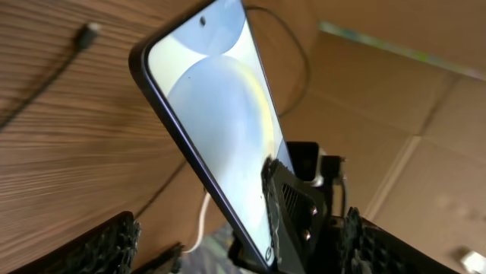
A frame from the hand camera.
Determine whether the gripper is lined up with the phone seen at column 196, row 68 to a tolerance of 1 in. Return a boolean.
False
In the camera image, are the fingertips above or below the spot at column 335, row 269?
Above
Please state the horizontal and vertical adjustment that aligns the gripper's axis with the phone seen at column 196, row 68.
0.8 in left; 2.0 in up
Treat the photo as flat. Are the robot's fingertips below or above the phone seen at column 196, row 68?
Below
